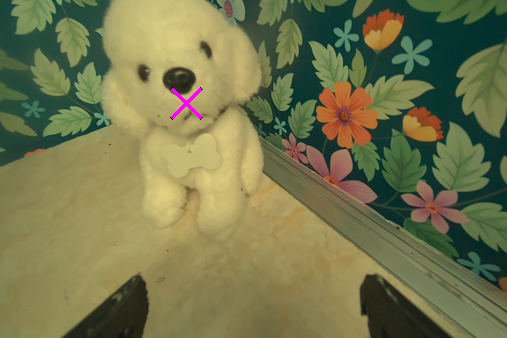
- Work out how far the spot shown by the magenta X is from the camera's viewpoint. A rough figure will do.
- 172 millimeters
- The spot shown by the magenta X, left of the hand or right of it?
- left
